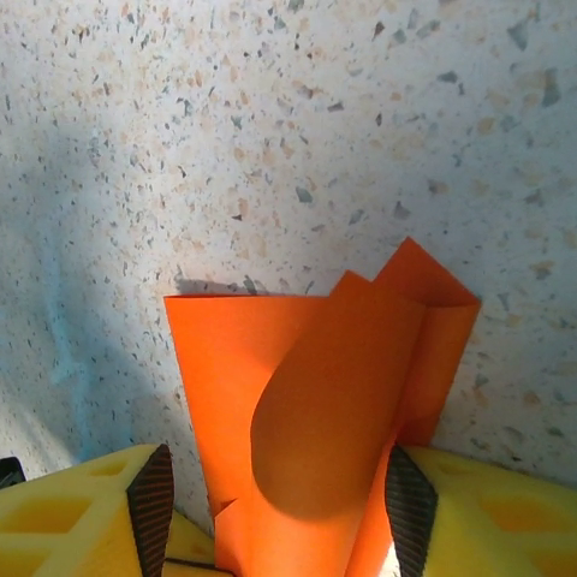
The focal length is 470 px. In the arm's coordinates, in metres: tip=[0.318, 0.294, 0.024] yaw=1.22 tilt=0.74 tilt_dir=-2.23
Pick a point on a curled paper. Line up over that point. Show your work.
Curled paper: at (296, 385)
Spot straight below the gripper: (307, 449)
Error right in the image ≈ -0.004 m
Error up in the image ≈ 0.013 m
Image right, in the arm's axes = (cos(yaw), sin(yaw)) = (cos(1.22), sin(1.22)) = (0.344, 0.939)
Image up, in the arm's axes = (-sin(yaw), cos(yaw)) = (-0.939, 0.344)
Move = error right × image right + error up × image up = -0.004 × (0.344, 0.939) + 0.013 × (-0.939, 0.344) = (-0.014, 0.001) m
New position = tip + move = (0.318, 0.294) + (-0.014, 0.001) = (0.304, 0.295) m
Length of the move = √((-0.014)² + 0.001²) = 0.014 m
Lined up to begin with (within 0.02 m)? 0.014 < 0.02, so yes
